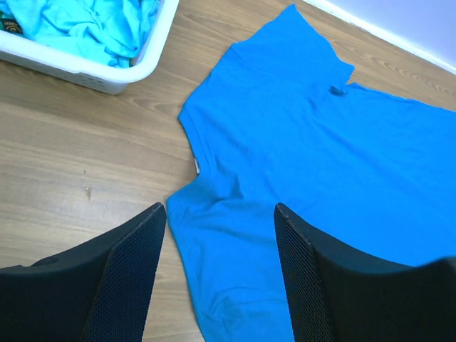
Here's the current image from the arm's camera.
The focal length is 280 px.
Projected onto the approach axis, the distance from the fingertips to the cloth at column 358, row 158 comes to 24.5 cm.
To line the gripper up with the cloth at column 358, row 158, it needs to move 22.8 cm right.
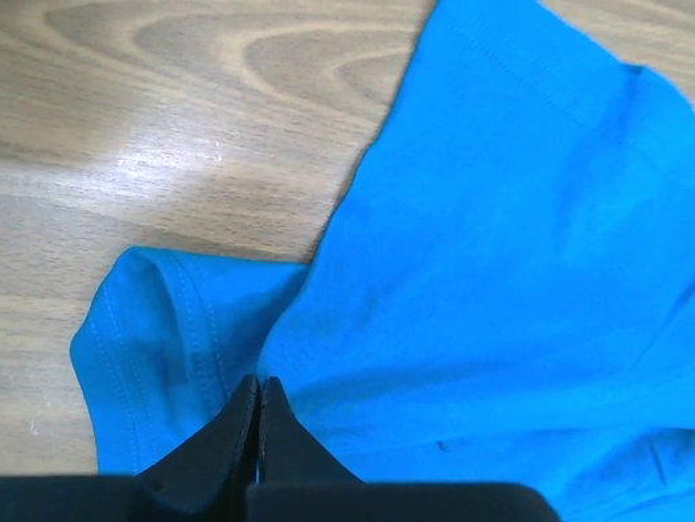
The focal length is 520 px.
Projected onto the approach axis, the distance from the fingertips to the cloth at column 509, row 337 comes to 4.4 cm.
To line the gripper up with the cloth at column 509, row 337, it needs to move 9.6 cm right.
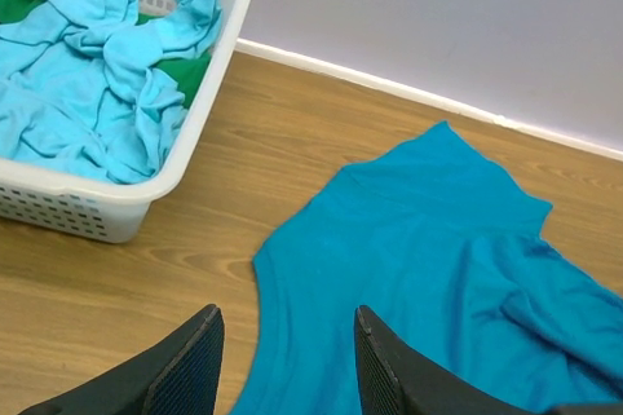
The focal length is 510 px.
Projected onto the approach axis, the distance from the fingertips to the cloth at column 423, row 234 comes to 25.4 cm.
To line the gripper up with the cloth at column 423, row 234, it needs to move 12.1 cm right.
